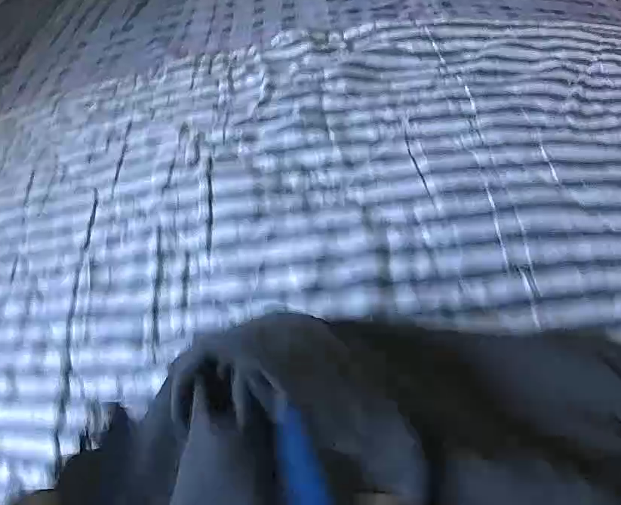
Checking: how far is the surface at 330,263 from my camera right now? Somewhere near 291 millimeters.
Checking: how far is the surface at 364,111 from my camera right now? Somewhere near 375 millimeters.
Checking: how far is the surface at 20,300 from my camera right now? Somewhere near 308 millimeters.
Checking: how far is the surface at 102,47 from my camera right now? Somewhere near 566 millimeters.
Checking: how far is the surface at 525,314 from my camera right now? Somewhere near 253 millimeters.
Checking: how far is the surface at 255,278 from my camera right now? Somewhere near 291 millimeters.
